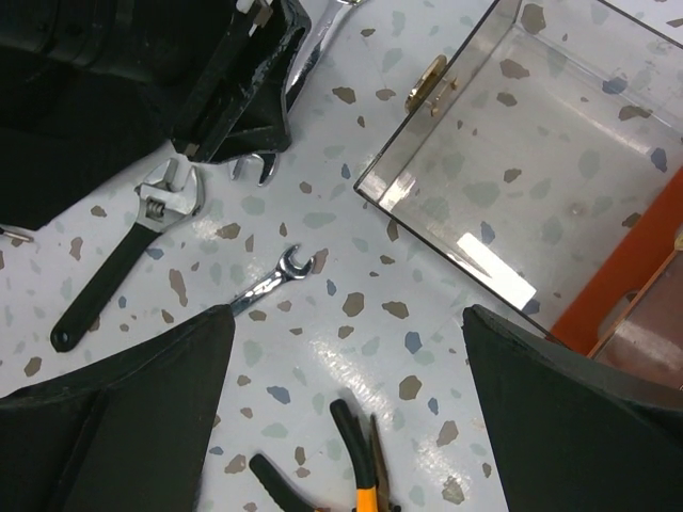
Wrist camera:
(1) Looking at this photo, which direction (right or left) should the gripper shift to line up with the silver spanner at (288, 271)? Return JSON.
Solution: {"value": "left"}
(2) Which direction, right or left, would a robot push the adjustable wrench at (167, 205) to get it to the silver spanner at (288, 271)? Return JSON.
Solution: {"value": "right"}
